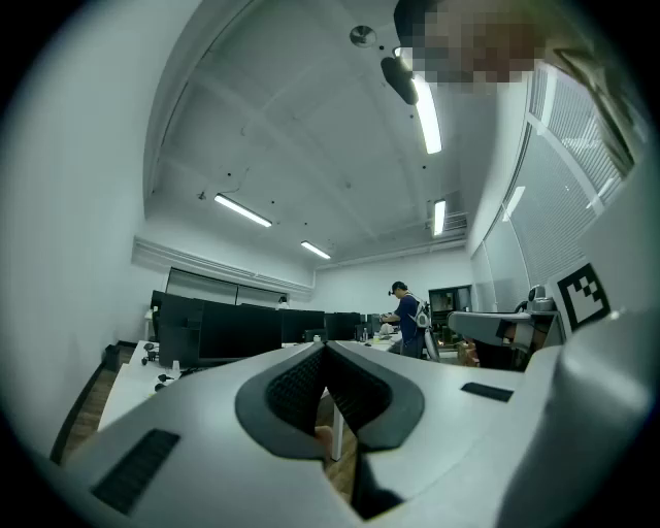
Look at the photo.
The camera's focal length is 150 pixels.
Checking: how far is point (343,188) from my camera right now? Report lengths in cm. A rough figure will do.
282 cm
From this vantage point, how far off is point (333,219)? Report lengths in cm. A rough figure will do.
369 cm
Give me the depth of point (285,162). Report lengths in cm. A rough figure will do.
225 cm
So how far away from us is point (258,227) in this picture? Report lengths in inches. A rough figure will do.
148 in
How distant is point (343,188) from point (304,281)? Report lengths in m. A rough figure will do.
3.32 m
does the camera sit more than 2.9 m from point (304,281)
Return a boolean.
True
